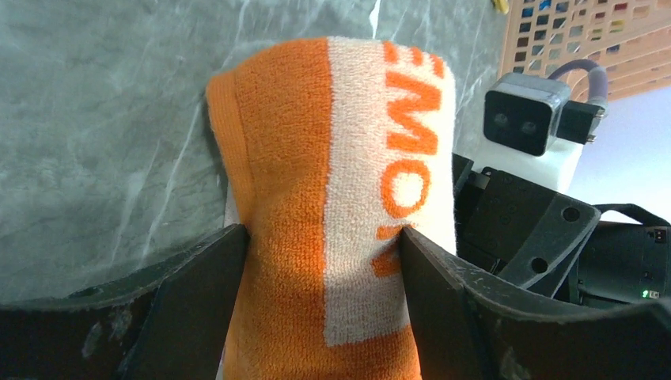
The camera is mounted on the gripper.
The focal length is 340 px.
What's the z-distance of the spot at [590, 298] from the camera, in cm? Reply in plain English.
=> From the viewpoint of this photo, the spot at [590, 298] is 24.5 cm away.
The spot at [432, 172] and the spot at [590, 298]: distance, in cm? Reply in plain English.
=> The estimated distance from the spot at [590, 298] to the spot at [432, 172] is 19.7 cm.
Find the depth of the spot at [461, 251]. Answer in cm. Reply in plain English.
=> The range from the camera to the spot at [461, 251] is 21.9 cm.
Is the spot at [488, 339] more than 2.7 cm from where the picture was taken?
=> Yes
